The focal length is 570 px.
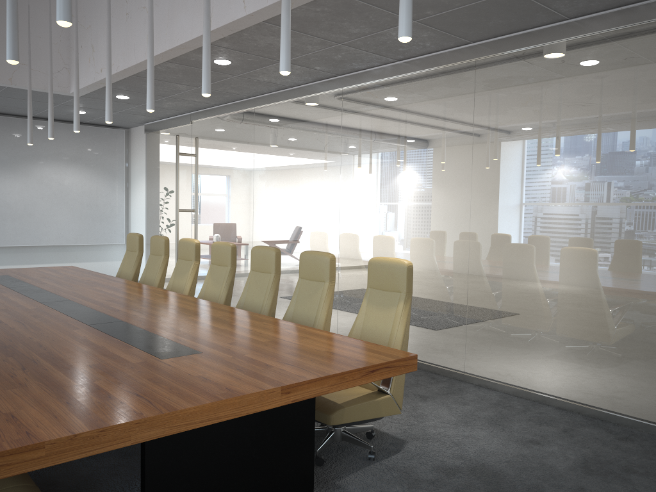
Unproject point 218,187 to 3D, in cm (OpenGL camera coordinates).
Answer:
(-185, 100, -965)

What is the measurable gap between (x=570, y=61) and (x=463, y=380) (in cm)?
329

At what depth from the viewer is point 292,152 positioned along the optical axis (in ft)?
26.6

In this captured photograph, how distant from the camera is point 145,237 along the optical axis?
11894 mm

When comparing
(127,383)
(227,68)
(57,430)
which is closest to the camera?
(57,430)

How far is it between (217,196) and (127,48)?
3.16 m

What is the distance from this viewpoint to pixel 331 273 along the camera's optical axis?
4924 mm

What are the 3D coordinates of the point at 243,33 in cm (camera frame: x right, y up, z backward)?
(-83, 210, -562)

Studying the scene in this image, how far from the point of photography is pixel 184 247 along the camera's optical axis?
685 cm

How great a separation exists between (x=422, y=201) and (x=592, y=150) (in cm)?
192

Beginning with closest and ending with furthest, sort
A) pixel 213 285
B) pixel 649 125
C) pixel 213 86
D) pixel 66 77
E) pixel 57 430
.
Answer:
pixel 57 430 < pixel 649 125 < pixel 213 285 < pixel 213 86 < pixel 66 77

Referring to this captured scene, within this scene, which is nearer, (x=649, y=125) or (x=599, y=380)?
(x=649, y=125)

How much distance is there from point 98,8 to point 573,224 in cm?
665

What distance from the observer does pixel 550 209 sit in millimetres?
5246

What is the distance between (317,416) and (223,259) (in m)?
2.77

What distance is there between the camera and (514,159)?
18.1 feet

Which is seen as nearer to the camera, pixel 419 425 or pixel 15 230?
pixel 419 425

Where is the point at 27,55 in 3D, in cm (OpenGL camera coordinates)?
(-438, 278, -828)

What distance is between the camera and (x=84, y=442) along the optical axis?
2174mm

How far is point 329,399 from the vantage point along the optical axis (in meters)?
3.94

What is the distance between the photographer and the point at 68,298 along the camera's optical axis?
5355 mm

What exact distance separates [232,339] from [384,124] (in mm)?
3853

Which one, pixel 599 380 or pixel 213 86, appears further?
pixel 213 86
